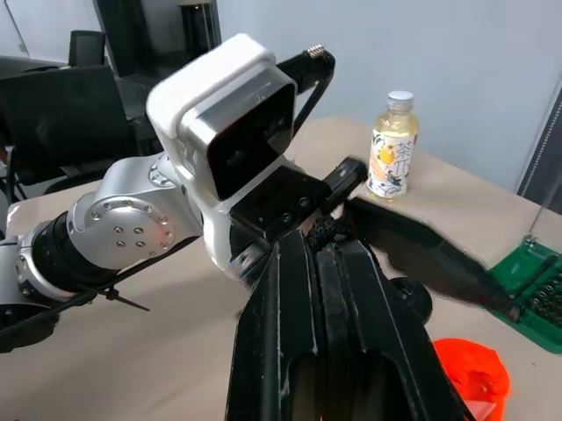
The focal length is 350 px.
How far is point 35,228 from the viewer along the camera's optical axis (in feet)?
0.840

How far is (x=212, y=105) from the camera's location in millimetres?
111

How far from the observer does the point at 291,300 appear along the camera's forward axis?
0.214 feet

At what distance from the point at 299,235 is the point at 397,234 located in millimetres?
66

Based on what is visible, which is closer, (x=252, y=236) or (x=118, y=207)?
(x=252, y=236)

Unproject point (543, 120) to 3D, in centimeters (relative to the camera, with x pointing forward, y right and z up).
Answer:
(63.2, 50.0, 16.6)

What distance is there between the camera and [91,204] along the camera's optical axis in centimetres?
21.3

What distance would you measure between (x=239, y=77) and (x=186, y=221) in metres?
0.132

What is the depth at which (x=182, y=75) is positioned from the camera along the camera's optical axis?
113mm

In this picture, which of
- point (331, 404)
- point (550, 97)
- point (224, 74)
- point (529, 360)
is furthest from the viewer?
point (550, 97)

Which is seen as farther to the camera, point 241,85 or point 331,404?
point 241,85

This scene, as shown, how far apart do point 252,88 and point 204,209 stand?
0.062 m

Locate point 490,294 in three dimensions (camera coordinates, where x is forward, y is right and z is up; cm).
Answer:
(11.4, 7.2, -2.8)

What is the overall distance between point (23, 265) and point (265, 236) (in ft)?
0.678

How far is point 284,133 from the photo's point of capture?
0.143 m

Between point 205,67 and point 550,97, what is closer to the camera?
point 205,67

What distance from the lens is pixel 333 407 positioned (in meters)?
0.063

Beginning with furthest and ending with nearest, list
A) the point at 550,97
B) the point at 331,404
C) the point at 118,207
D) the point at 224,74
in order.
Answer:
the point at 550,97, the point at 118,207, the point at 224,74, the point at 331,404

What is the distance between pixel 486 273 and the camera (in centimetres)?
11.6

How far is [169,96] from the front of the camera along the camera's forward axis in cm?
11.0

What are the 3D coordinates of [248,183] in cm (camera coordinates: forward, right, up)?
(15.1, -1.2, 1.1)

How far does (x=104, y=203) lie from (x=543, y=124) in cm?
75.4

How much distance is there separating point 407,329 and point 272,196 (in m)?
0.093
